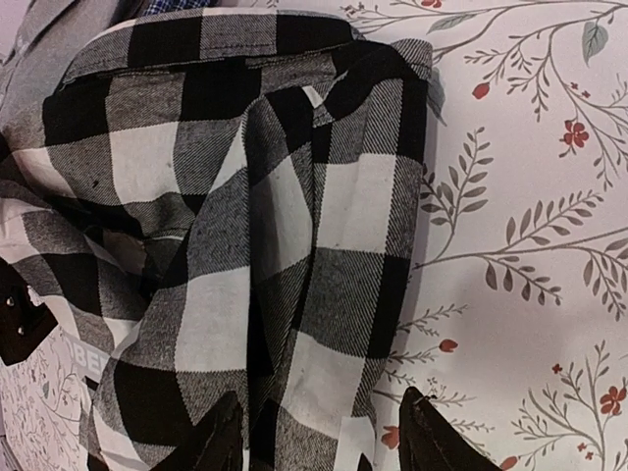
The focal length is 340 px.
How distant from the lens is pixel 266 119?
0.140 metres

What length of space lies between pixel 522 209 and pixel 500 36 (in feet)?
0.294

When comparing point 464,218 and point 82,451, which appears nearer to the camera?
point 464,218

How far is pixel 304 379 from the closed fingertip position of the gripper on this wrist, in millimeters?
27

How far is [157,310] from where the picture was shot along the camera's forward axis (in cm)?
13.3

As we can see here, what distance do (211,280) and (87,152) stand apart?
0.099 metres

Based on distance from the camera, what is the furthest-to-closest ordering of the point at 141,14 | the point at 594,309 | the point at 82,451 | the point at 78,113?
1. the point at 82,451
2. the point at 141,14
3. the point at 78,113
4. the point at 594,309

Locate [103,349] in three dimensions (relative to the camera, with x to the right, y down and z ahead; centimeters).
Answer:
(-13.2, 7.2, 17.1)

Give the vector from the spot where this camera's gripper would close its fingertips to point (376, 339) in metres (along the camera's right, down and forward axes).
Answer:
(0.019, -0.017, 0.013)

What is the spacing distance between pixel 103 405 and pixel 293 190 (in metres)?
0.137

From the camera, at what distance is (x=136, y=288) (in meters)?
0.184

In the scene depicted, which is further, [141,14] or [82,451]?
[82,451]

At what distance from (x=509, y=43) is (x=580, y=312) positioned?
0.418 feet

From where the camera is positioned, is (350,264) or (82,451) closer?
(350,264)

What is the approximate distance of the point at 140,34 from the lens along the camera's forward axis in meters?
0.133

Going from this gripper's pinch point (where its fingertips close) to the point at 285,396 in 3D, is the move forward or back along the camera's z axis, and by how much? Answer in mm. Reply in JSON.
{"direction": "forward", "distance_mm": 34}

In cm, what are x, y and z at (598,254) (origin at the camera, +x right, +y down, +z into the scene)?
(11.3, 0.8, 10.0)

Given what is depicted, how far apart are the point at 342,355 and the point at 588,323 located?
3.89 inches

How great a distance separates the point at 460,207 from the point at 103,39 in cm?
19.3

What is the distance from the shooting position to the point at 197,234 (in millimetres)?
138

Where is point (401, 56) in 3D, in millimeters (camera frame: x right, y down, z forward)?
(34, -71, 118)

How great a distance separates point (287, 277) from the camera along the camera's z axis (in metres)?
0.136

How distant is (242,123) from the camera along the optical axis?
134 mm

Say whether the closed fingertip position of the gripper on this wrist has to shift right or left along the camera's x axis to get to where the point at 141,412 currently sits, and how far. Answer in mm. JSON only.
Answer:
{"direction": "left", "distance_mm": 75}

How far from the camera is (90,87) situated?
0.424 feet

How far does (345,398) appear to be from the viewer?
0.345ft

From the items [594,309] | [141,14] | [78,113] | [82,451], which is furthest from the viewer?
[82,451]
